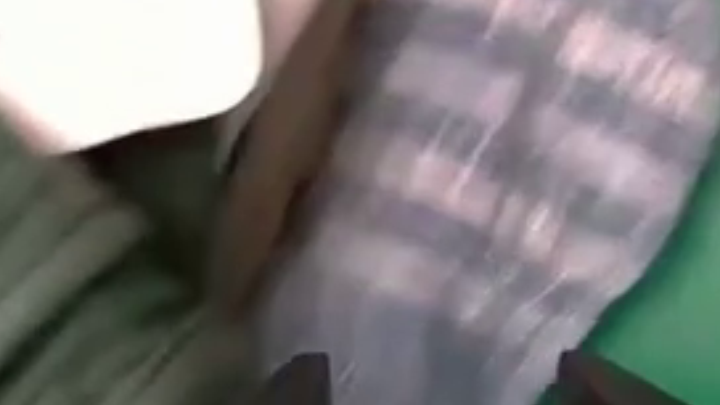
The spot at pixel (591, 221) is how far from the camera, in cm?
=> 15.0 centimeters
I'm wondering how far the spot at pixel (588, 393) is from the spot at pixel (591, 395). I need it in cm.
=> 0.1 centimeters
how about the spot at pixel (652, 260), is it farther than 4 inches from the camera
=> yes
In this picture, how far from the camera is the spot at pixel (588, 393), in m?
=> 0.092 meters
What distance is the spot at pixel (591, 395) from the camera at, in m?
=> 0.091 meters
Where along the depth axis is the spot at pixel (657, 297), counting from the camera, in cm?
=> 15.4 centimeters
